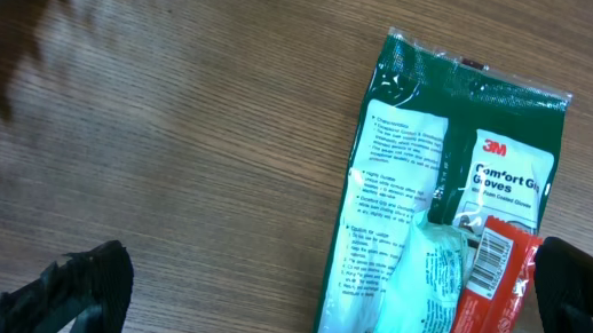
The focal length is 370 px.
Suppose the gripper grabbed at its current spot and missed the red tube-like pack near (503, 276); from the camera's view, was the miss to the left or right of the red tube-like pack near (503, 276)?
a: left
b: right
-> a
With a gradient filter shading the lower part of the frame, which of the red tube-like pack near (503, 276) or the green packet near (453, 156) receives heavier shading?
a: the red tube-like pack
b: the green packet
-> a
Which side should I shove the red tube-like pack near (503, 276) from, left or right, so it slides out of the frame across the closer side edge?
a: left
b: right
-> a
